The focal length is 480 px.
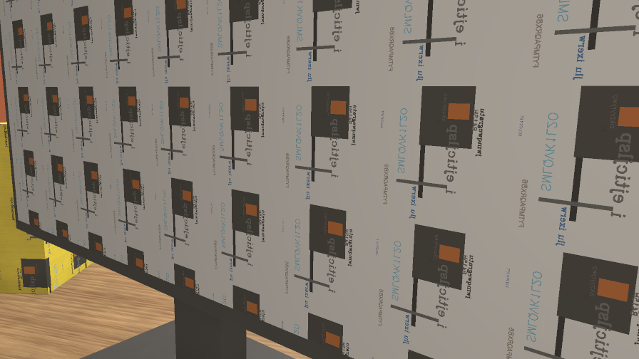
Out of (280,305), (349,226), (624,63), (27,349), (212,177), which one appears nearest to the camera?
(624,63)

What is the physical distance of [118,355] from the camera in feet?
1.34

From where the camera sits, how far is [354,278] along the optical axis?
0.25 m

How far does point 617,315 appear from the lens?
17.8 centimetres

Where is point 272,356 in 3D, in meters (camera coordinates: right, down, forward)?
(-0.040, 0.153, 0.413)

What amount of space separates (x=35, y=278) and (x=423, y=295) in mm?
502

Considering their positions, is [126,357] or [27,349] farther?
[27,349]

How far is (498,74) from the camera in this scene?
0.19 metres

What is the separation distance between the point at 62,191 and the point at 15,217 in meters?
0.14

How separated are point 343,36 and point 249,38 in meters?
0.07

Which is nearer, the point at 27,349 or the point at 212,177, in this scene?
the point at 212,177

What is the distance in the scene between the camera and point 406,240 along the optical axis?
0.753ft

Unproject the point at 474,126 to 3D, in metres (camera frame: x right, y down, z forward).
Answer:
(0.066, -0.023, 0.202)

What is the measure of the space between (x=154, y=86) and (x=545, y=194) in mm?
267

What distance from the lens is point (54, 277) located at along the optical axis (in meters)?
0.57

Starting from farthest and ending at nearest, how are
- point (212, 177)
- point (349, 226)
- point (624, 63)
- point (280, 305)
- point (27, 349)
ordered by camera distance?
point (27, 349) → point (212, 177) → point (280, 305) → point (349, 226) → point (624, 63)

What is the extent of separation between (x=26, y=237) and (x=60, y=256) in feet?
0.16

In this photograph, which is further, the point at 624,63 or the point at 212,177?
the point at 212,177

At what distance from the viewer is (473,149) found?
204 millimetres

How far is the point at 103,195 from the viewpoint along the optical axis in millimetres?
405

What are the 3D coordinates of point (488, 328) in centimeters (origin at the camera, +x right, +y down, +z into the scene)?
(7.4, 6.6, 20.9)

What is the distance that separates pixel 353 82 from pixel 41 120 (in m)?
0.36

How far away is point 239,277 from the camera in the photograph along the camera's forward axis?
0.31 meters
